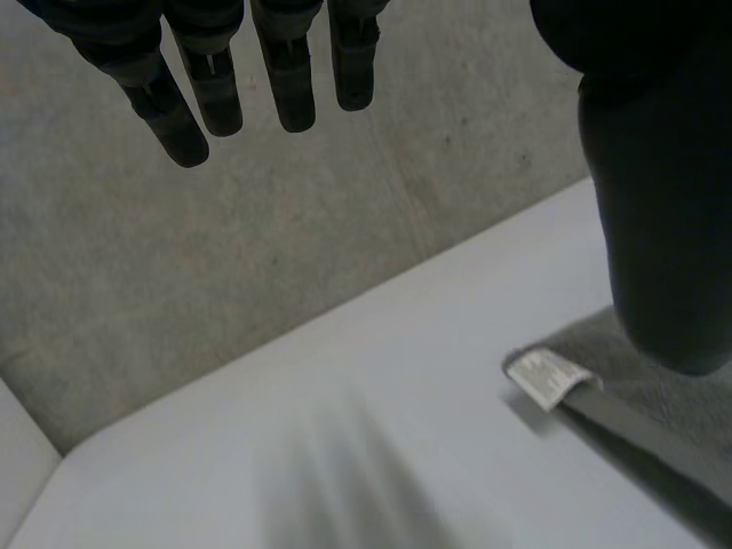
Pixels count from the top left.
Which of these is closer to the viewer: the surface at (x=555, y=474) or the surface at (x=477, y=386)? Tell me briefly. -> The surface at (x=555, y=474), I think.
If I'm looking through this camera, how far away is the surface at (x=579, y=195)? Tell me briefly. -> About 27.2 inches.
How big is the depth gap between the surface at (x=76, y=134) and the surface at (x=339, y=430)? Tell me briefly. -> Roughly 6.1 inches farther from the camera.
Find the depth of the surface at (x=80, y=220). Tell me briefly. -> Around 21.5 inches.
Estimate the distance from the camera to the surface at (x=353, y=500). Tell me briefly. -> Depth: 11.6 inches.
